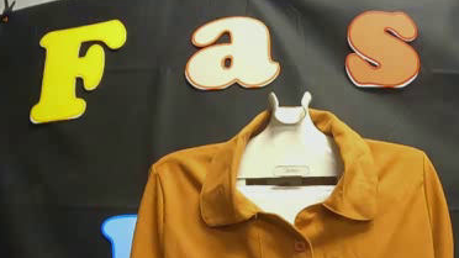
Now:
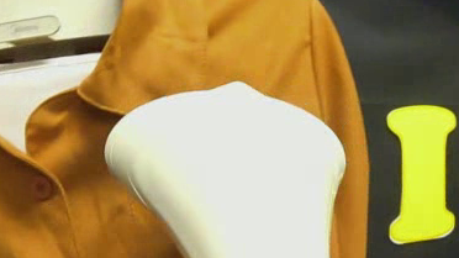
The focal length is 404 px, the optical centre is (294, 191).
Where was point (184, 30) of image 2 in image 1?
[367, 177]
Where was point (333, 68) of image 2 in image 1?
[436, 197]
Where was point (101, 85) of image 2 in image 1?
[336, 203]
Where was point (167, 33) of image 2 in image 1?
[360, 179]
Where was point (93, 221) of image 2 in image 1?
out of view
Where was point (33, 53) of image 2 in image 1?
[294, 183]
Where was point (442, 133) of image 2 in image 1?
out of view
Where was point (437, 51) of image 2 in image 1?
out of view
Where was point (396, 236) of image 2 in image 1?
out of view
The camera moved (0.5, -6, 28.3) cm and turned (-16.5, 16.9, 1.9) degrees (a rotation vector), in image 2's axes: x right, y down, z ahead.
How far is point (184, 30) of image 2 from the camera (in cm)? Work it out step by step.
Same point in image 1: (367, 177)
Lens distortion: too large to triangulate
Depth by eye ≈ 21.0 cm
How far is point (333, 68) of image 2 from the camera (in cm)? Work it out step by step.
Same point in image 1: (436, 197)
Lens distortion: too large to triangulate
Depth by eye ≈ 26.3 cm
